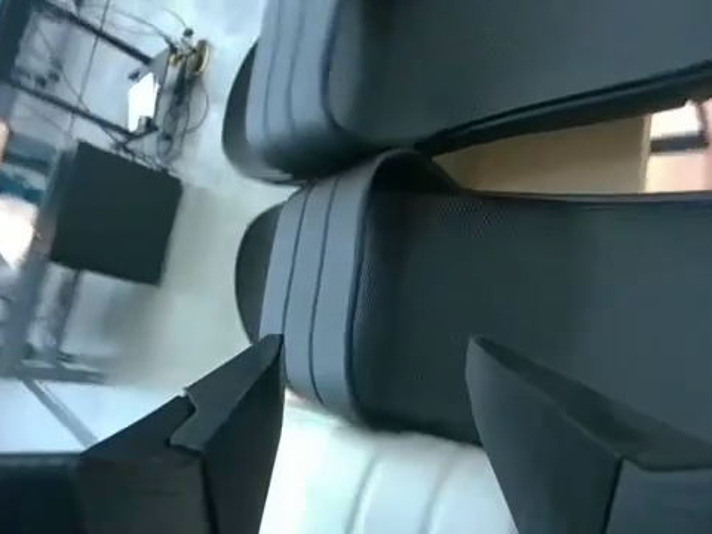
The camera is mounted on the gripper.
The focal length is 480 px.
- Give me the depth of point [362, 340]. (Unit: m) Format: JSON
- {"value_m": 0.17}
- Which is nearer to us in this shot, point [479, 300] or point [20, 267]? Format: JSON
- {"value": "point [479, 300]"}
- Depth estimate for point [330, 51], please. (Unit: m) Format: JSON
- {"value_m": 0.18}
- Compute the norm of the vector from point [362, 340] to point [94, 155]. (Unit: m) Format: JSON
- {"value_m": 2.45}
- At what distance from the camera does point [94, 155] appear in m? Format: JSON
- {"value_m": 2.21}
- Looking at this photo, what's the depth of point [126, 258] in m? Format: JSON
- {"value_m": 2.38}
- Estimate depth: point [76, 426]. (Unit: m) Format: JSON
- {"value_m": 2.81}
